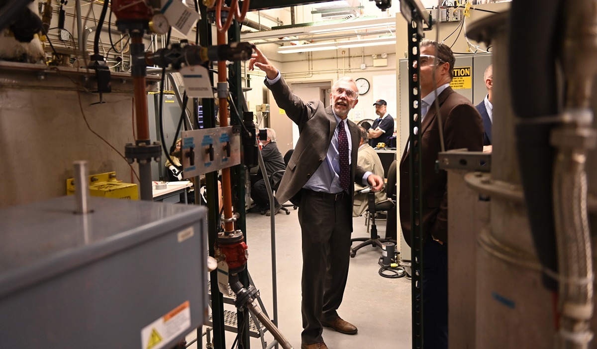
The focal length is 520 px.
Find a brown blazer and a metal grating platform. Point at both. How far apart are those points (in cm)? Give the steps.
Brown blazer: pixel (433, 179), depth ≈ 279.6 cm
Metal grating platform: pixel (235, 323), depth ≈ 284.5 cm
Gap across the image ≈ 131.9 cm
Depth gap = 284.5 - 279.6 = 4.9 cm
Total distance = sqrt(gap across the image^2 + depth gap^2) = sqrt(131.9^2 + 4.9^2) = 132.0 cm
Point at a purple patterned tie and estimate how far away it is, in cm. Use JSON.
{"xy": [343, 157], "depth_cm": 359.4}
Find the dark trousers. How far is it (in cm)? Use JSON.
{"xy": [323, 259], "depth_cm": 348.1}
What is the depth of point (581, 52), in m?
1.19
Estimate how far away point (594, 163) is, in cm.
126.0
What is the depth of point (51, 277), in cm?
128.2
